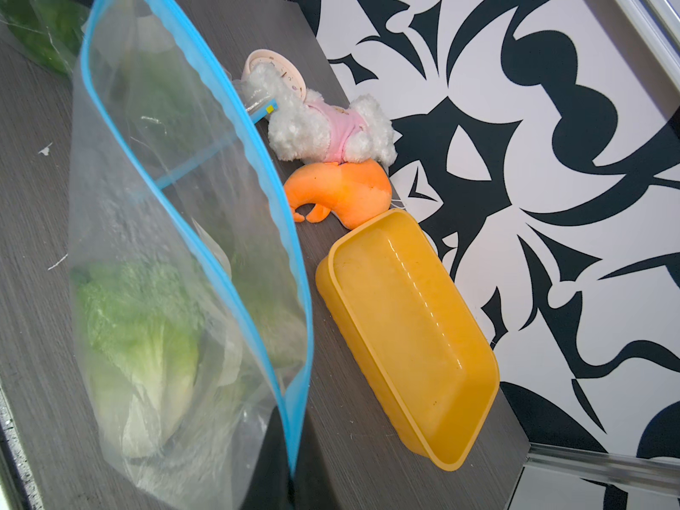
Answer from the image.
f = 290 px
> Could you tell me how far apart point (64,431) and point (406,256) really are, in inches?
21.8
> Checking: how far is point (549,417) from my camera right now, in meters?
0.652
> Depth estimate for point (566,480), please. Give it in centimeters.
62.7
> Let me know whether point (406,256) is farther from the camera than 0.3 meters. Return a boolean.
true
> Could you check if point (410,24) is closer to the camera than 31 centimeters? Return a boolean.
false
